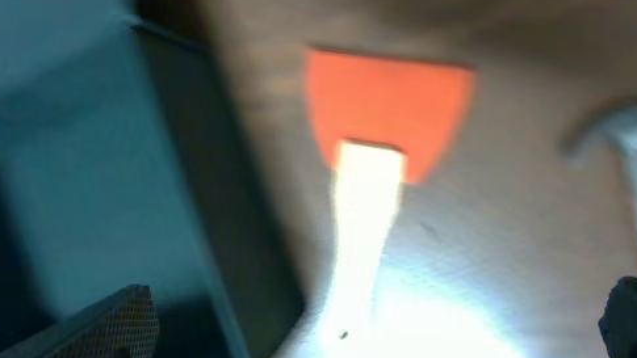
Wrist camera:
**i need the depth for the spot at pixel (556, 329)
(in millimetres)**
234 mm

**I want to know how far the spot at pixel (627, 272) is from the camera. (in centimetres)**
22.2 cm

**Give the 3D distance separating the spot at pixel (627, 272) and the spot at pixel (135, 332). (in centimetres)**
24.6 cm

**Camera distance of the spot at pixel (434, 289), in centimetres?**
25.3 cm

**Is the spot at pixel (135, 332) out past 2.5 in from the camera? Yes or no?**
yes

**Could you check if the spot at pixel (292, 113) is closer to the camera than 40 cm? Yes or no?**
yes

